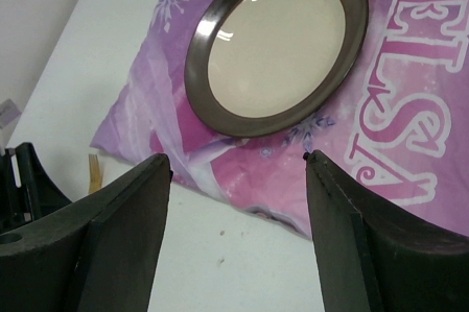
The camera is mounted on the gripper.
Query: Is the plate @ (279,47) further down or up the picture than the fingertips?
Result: Up.
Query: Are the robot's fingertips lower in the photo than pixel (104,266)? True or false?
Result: False.
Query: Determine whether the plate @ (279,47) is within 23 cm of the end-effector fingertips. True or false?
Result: False.
